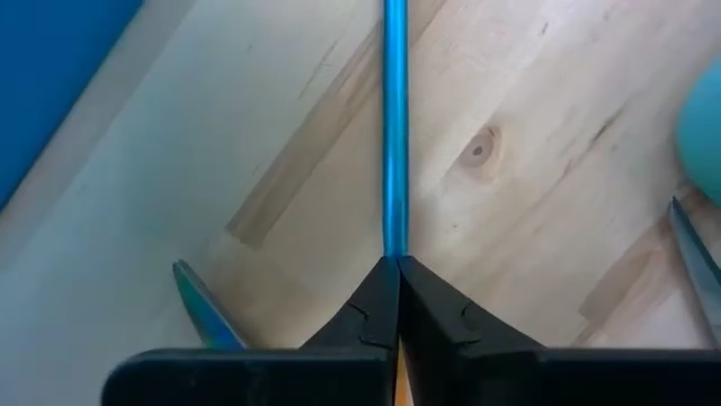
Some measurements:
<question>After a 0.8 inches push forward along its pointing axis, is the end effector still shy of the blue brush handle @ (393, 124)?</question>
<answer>No.</answer>
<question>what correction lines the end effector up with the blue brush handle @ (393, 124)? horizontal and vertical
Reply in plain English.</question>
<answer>0.1 inches to the left and 1.6 inches up to line up with the blue brush handle @ (393, 124).</answer>
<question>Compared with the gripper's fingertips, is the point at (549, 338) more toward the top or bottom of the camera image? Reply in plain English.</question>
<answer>The point at (549, 338) is closer to the bottom edge than the gripper's fingertips.</answer>
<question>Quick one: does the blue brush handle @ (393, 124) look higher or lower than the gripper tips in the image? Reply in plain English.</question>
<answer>In the image, the blue brush handle @ (393, 124) appears higher than the gripper tips.</answer>
